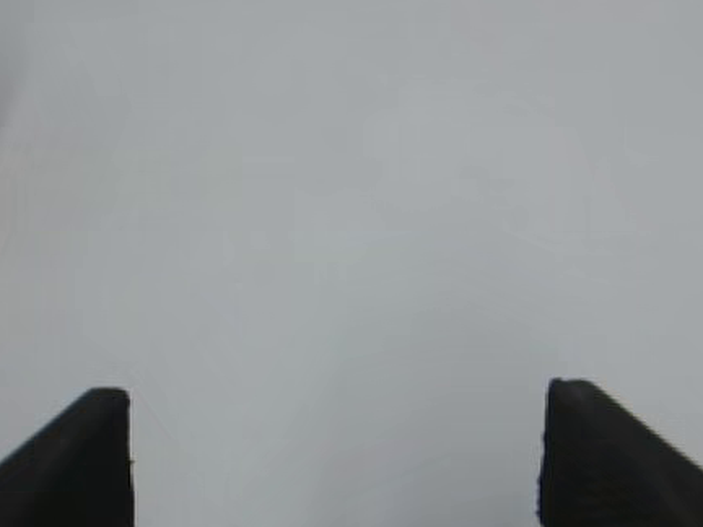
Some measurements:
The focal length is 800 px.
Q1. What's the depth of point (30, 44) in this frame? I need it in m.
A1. Estimated at 0.542 metres.

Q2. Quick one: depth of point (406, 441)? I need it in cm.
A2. Estimated at 36.9 centimetres.

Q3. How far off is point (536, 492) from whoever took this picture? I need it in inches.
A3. About 13.9 inches.

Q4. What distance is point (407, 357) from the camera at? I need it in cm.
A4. It's about 39.5 centimetres away.

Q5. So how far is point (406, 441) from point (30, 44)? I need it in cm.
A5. Looks like 37.5 centimetres.

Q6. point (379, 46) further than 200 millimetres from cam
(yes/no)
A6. Yes

